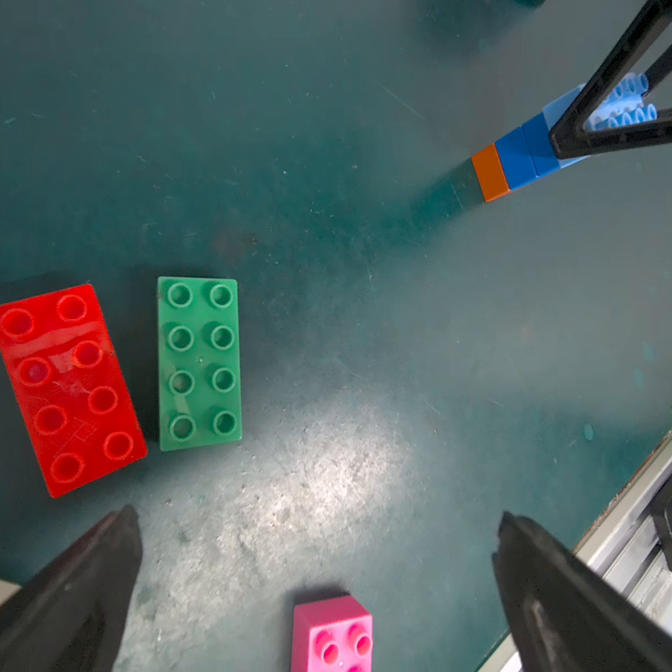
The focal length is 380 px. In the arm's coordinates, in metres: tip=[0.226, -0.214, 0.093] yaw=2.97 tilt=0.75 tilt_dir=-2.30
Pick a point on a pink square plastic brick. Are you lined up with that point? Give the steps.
Pink square plastic brick: pixel (334, 624)
Spot straight below the gripper: (238, 474)
Offset right in the image ≈ 0.037 m
Offset up in the image ≈ -0.056 m
Image right, in the arm's axes = (cos(yaw), sin(yaw)) = (cos(2.97), sin(2.97)) = (-0.985, 0.171)
Image up, in the arm's axes = (-sin(yaw), cos(yaw)) = (-0.171, -0.985)
Move = offset right * image right + offset up * image up = 0.037 * (-0.985, 0.171) + (-0.056) * (-0.171, -0.985) = (-0.027, 0.061) m
Target = tip + move = (0.226, -0.214) + (-0.027, 0.061) = (0.199, -0.153) m
Length of the move = sqrt((-0.027)^2 + 0.061^2) = 0.067 m
Lined up (within 0.02 m)? 0.067 >= 0.02, so no
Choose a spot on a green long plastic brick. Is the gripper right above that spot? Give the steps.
Green long plastic brick: pixel (196, 302)
Spot straight below the gripper: (238, 474)
Offset right in the image ≈ -0.024 m
Offset up in the image ≈ 0.068 m
Image right, in the arm's axes = (cos(yaw), sin(yaw)) = (cos(2.97), sin(2.97)) = (-0.985, 0.171)
Image up, in the arm's axes = (-sin(yaw), cos(yaw)) = (-0.171, -0.985)
Move = offset right * image right + offset up * image up = -0.024 * (-0.985, 0.171) + 0.068 * (-0.171, -0.985) = (0.012, -0.071) m
Target = tip + move = (0.226, -0.214) + (0.012, -0.071) = (0.238, -0.285) m
Length of the move = sqrt(0.012^2 + (-0.071)^2) = 0.072 m
Lined up (within 0.02 m)? 0.072 >= 0.02, so no
